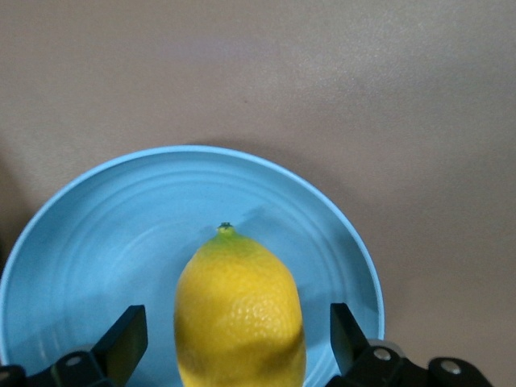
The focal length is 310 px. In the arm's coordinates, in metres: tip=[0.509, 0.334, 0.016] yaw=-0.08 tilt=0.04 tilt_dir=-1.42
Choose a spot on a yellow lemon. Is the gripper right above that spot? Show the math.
Yellow lemon: at (239, 315)
Spot straight below the gripper: (239, 308)
Offset right in the image ~ 0.002 m
Offset up in the image ~ 0.020 m, after correcting for the viewing angle (in raw pixels, the point is below the landing spot)
Image right, in the arm's axes = (cos(yaw), sin(yaw)) = (cos(-0.08), sin(-0.08)) = (0.997, -0.080)
Image up, in the arm's axes = (-sin(yaw), cos(yaw)) = (0.080, 0.997)
Move = offset right * image right + offset up * image up = 0.002 * (0.997, -0.080) + 0.020 * (0.080, 0.997) = (0.004, 0.020) m
Goal = tip + move = (0.509, 0.334) + (0.004, 0.020) = (0.513, 0.354) m
Distance to move = sqrt(0.004**2 + 0.020**2) = 0.02040 m
Lined up (within 0.02 m)? 0.02040 >= 0.02, so no
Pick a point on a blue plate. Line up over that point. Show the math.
Blue plate: at (104, 235)
Spot straight below the gripper: (239, 308)
Offset right in the image ~ -0.069 m
Offset up in the image ~ 0.040 m
Image right, in the arm's axes = (cos(yaw), sin(yaw)) = (cos(-0.08), sin(-0.08)) = (0.997, -0.080)
Image up, in the arm's axes = (-sin(yaw), cos(yaw)) = (0.080, 0.997)
Move = offset right * image right + offset up * image up = -0.069 * (0.997, -0.080) + 0.040 * (0.080, 0.997) = (-0.066, 0.045) m
Goal = tip + move = (0.509, 0.334) + (-0.066, 0.045) = (0.443, 0.379) m
Distance to move = sqrt((-0.066)**2 + 0.045**2) = 0.080 m
Lined up already (within 0.02 m)? 0.080 >= 0.02, so no
